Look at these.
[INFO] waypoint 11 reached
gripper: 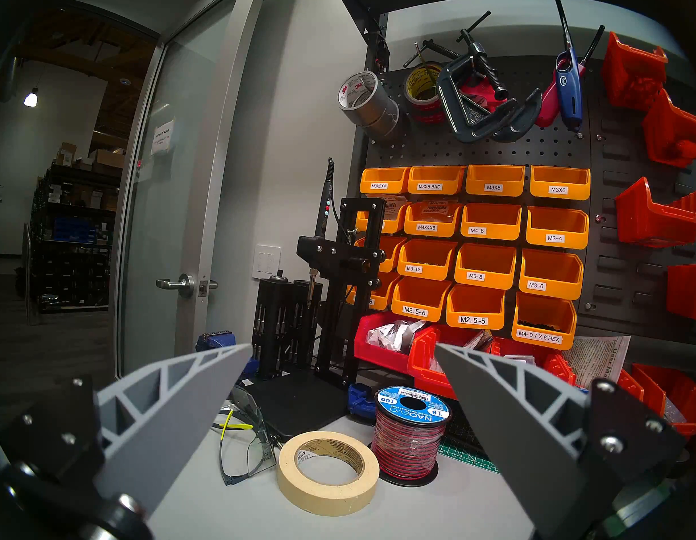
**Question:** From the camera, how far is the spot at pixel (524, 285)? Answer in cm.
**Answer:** ~40.9 cm.

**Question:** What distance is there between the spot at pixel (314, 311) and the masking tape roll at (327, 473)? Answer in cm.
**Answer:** ~31.2 cm.

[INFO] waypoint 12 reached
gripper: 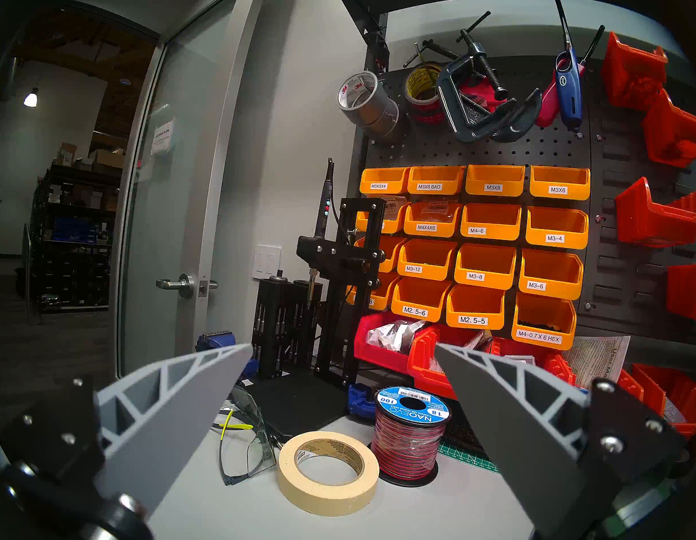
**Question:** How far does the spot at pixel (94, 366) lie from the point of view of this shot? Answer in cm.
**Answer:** ~167.0 cm.

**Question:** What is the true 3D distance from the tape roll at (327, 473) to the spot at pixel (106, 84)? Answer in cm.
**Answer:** ~586.1 cm.

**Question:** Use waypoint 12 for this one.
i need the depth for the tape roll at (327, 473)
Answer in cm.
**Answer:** ~30.0 cm.

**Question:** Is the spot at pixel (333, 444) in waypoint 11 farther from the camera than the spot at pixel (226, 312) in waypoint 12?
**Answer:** No.

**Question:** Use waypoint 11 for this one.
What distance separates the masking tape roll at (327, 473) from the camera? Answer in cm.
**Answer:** ~30.0 cm.

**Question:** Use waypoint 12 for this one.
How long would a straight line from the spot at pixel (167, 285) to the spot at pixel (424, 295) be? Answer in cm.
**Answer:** ~82.9 cm.

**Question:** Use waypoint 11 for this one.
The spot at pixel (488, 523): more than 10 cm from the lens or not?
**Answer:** Yes.

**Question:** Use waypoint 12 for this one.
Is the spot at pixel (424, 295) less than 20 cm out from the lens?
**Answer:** No.

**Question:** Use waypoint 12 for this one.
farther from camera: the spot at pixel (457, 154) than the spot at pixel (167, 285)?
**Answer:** No.

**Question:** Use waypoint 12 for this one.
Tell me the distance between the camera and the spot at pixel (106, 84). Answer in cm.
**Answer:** ~338.1 cm.

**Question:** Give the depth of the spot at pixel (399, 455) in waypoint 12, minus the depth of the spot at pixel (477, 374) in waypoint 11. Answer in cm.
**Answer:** 22.3 cm.

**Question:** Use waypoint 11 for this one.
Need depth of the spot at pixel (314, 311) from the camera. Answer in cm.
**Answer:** ~56.8 cm.

